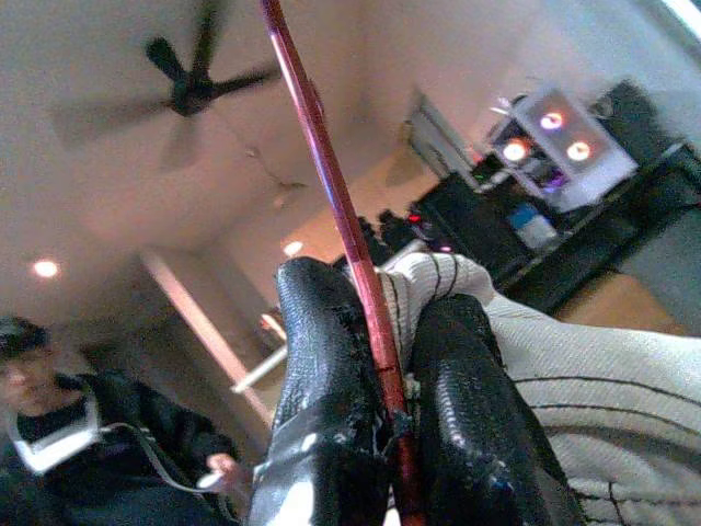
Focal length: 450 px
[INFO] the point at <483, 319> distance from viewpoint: 9.4 cm
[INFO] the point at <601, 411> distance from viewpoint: 9.8 cm
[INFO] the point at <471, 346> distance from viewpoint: 7.2 cm
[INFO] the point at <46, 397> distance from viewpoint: 98.4 cm
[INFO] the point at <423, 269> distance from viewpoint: 9.2 cm
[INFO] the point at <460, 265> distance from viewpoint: 10.2 cm
